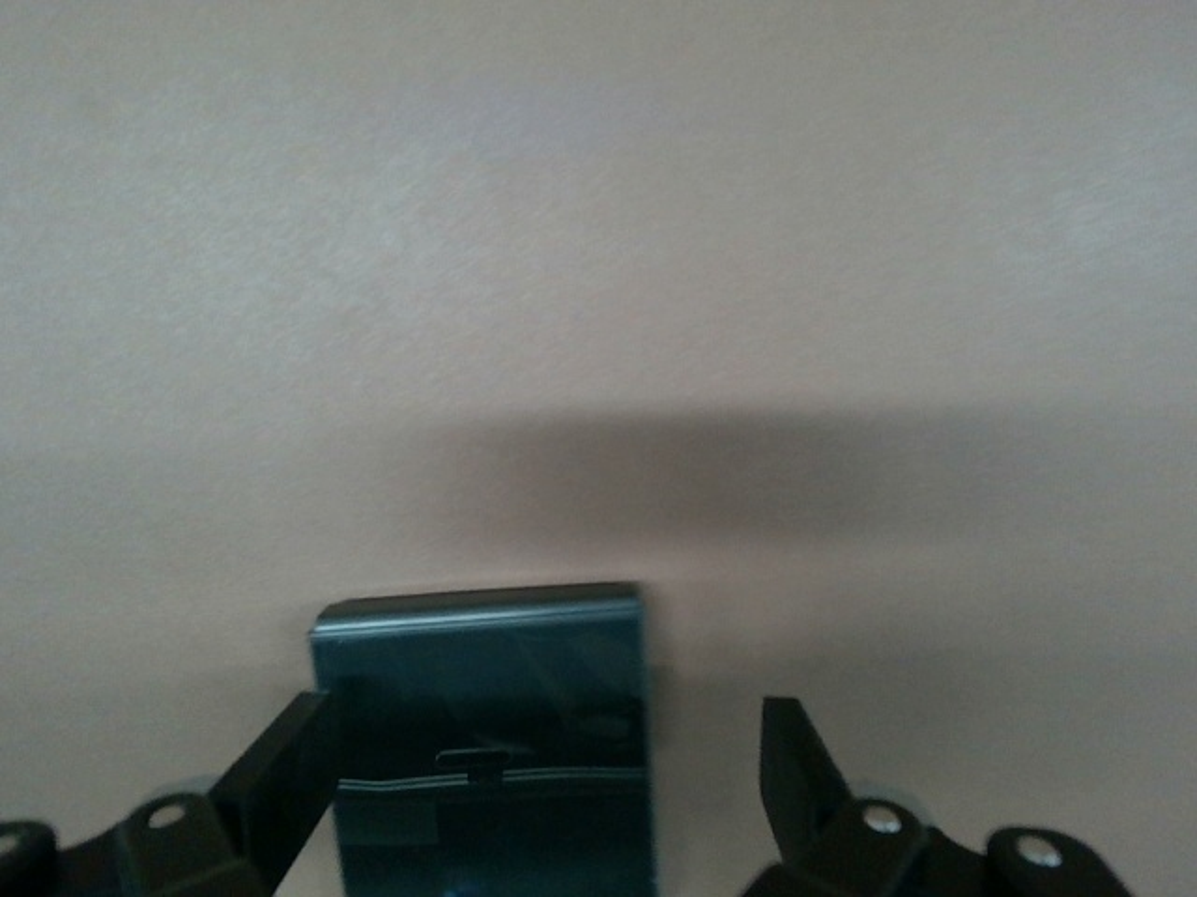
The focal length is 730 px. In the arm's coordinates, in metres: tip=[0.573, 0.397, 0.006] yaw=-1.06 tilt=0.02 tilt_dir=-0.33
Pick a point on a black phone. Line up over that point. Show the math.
Black phone: at (492, 729)
Going straight down, the gripper lands at: (555, 714)
Offset right in the picture ≈ -0.014 m
Offset up in the picture ≈ 0.000 m
Picture right, in the arm's axes = (cos(yaw), sin(yaw)) = (cos(-1.06), sin(-1.06)) = (0.489, -0.872)
Picture up, in the arm's axes = (-sin(yaw), cos(yaw)) = (0.872, 0.489)
Move = offset right × picture right + offset up × picture up = -0.014 × (0.489, -0.872) + 0.000 × (0.872, 0.489) = (-0.007, 0.012) m
Target = tip + move = (0.573, 0.397) + (-0.007, 0.012) = (0.566, 0.409) m
Length of the move = √((-0.007)² + 0.012²) = 0.014 m
Lined up to begin with (within 0.02 m)? 0.014 < 0.02, so yes
